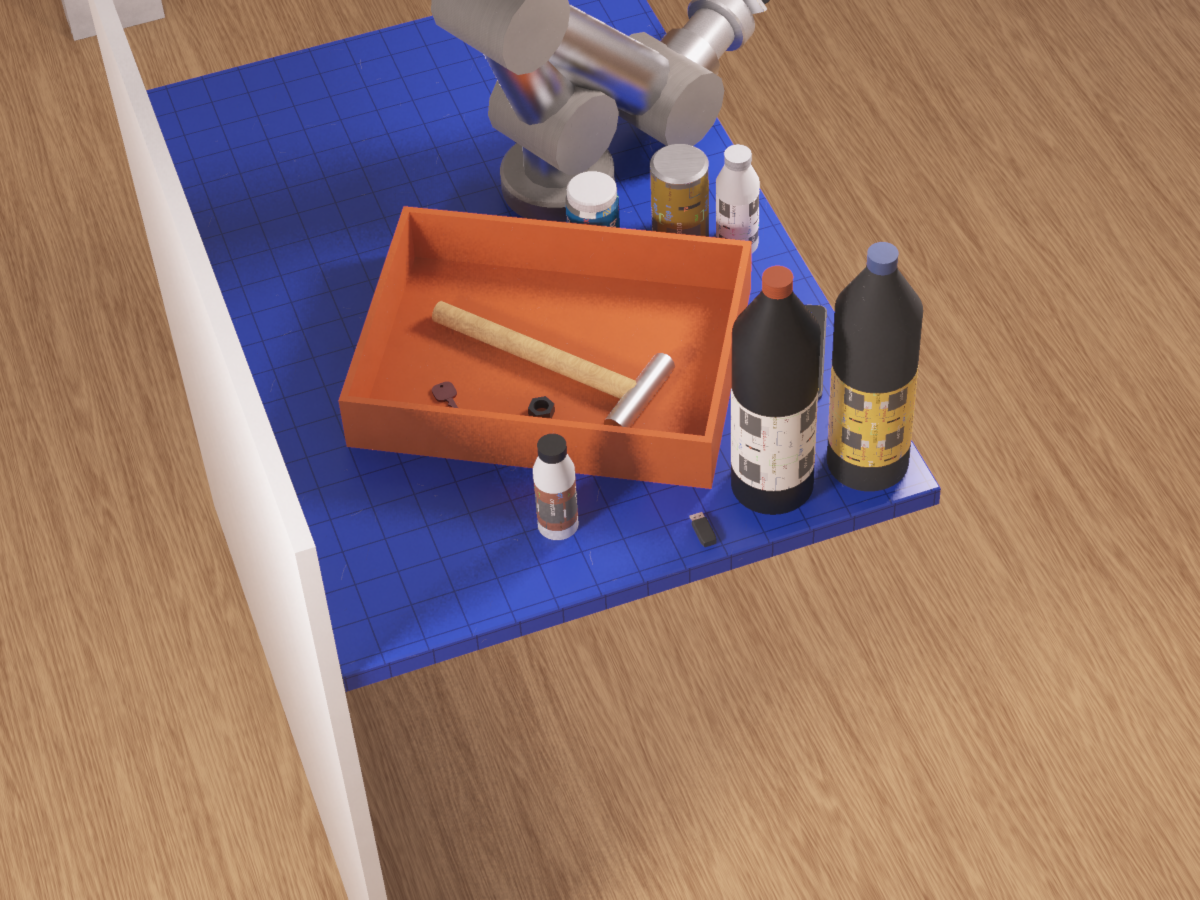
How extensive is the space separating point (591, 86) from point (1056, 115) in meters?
1.608

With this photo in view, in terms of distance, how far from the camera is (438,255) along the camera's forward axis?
280.2cm

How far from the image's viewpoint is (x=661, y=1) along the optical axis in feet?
14.338

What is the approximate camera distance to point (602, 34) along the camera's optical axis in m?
2.708

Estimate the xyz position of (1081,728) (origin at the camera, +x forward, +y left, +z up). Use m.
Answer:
(3.324, -0.661, -0.382)

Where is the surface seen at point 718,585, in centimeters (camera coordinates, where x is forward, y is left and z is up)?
(350.7, -17.2, -19.6)

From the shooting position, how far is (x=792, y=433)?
2451 millimetres

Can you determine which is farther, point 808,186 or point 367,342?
point 808,186

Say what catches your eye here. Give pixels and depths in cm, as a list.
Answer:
- bottle (737,197): 272.2 cm

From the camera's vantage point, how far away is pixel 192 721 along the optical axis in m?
3.387

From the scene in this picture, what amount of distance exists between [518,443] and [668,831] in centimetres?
86.5

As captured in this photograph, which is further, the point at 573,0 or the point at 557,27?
the point at 573,0

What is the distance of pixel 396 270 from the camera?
8.951ft

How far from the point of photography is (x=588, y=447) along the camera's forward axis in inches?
100.63

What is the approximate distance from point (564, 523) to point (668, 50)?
651mm

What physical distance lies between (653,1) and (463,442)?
77.58 inches

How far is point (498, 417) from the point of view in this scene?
8.360 ft

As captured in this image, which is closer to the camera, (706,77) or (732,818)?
(706,77)
